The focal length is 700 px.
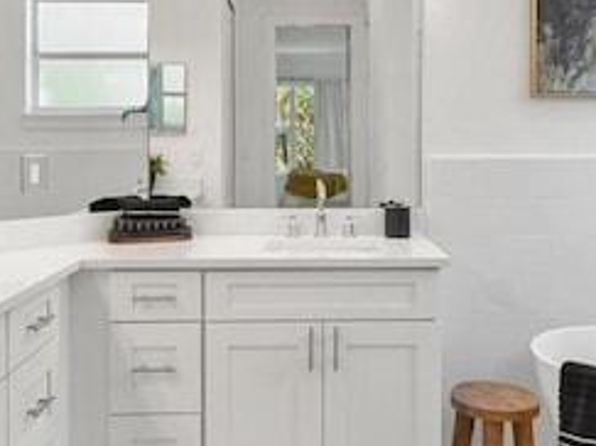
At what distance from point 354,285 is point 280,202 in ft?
2.18

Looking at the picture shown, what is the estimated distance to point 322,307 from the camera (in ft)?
7.58

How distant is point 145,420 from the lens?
235 cm

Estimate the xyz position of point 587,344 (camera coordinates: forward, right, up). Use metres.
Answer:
(2.63, 1.07, -0.43)

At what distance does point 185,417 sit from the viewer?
2.35 meters

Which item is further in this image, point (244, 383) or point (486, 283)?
point (486, 283)

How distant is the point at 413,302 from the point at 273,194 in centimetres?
80

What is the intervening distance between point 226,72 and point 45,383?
4.36ft

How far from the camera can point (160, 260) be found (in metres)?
2.29

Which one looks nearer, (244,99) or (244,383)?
(244,383)

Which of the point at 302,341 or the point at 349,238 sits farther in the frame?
the point at 349,238

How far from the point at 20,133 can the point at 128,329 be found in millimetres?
825

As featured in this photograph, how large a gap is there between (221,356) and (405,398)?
610mm

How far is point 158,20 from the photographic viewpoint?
273cm

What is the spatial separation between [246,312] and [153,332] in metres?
0.30

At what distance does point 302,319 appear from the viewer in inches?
91.2

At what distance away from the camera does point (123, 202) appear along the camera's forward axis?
8.91 ft

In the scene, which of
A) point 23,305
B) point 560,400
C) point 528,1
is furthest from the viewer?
point 528,1

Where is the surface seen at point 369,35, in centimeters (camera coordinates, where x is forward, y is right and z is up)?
(277, 29, 77)

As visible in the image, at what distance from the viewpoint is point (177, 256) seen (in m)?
2.36

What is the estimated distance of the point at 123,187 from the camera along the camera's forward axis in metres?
2.75

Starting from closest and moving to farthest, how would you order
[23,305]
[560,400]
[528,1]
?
1. [23,305]
2. [560,400]
3. [528,1]

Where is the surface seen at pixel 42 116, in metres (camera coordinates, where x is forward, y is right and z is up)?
(2.54, -0.93, 0.40)
